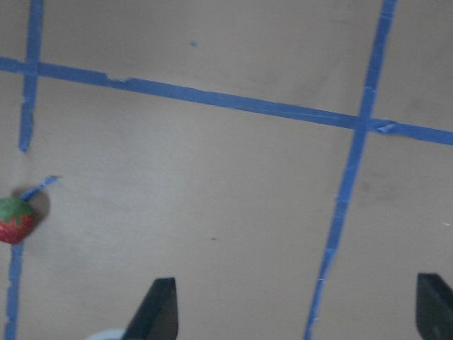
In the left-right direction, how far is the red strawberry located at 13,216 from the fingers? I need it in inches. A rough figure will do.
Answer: left: 8 in
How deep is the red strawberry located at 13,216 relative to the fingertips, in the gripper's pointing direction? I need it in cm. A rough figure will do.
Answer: about 12 cm
